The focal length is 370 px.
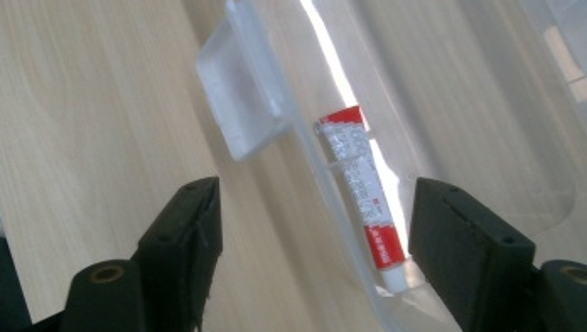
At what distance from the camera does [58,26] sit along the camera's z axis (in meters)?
0.276

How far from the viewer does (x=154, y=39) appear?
277 millimetres

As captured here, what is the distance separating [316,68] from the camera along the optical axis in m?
0.276

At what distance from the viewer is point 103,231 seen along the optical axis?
256 mm

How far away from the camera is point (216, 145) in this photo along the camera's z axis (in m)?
0.267

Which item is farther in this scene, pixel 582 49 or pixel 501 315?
pixel 582 49

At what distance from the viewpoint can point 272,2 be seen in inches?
11.10

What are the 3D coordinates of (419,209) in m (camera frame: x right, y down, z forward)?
(0.034, 0.012, 0.101)

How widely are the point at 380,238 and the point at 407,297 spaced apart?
5.1 cm

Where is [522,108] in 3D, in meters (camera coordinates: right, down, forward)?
(0.169, -0.042, 0.277)

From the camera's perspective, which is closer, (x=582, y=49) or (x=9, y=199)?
(x=9, y=199)

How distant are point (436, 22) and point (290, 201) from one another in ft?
0.573

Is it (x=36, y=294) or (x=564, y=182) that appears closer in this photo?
(x=36, y=294)

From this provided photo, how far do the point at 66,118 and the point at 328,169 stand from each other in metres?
0.197

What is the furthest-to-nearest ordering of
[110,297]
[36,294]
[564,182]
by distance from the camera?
[564,182], [36,294], [110,297]

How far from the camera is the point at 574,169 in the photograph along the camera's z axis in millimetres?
272

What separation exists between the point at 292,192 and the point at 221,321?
0.102m

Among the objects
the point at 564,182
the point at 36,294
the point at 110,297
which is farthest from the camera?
the point at 564,182

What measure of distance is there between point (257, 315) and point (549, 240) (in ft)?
0.706

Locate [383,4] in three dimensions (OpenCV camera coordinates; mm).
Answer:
(68, -123, 285)

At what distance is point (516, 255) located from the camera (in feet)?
0.228

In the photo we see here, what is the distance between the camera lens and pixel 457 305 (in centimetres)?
8.1

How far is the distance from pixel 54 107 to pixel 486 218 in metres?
0.294
